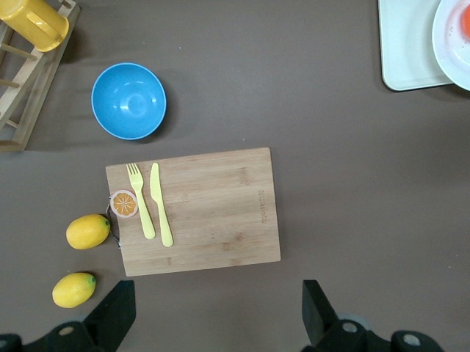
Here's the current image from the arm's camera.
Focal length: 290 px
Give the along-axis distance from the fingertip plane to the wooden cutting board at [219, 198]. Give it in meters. Roughly 0.413 meters.
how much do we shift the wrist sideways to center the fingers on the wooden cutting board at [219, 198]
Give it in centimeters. 2.7 centimeters left.
